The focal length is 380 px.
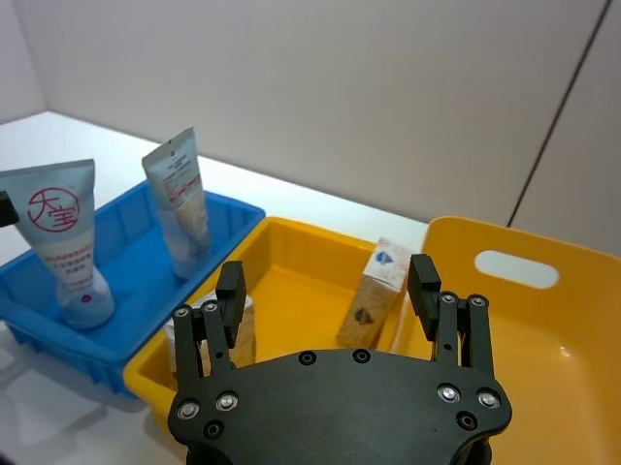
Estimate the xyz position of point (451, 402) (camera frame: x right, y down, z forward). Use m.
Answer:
(0.038, 0.047, 0.104)

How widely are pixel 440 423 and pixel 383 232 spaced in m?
0.466

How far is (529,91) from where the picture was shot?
43.8 cm

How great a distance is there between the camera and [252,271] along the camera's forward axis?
43.0 cm

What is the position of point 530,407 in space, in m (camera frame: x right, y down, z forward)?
(0.203, 0.164, 0.352)

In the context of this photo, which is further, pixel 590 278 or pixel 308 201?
pixel 308 201

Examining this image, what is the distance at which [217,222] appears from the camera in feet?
1.588

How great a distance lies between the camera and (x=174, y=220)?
1.259ft

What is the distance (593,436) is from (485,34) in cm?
41.9

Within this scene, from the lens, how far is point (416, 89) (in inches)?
19.41

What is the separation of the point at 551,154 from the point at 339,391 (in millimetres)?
475

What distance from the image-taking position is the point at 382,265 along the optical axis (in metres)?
0.336

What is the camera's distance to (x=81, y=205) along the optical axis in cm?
32.6

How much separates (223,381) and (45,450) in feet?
0.950

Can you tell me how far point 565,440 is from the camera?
33.0 centimetres

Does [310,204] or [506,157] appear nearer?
[506,157]

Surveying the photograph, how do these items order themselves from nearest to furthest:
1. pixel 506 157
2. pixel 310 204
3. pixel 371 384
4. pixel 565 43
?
pixel 371 384, pixel 565 43, pixel 506 157, pixel 310 204

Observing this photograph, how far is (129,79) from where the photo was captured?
699mm

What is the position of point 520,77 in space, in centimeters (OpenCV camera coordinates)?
(24.0, -17.8, 43.5)

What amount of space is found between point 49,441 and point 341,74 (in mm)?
513

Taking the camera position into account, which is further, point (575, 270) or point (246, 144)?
point (246, 144)

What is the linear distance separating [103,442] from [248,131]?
1.594 feet

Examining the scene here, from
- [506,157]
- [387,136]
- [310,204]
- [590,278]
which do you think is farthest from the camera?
[310,204]
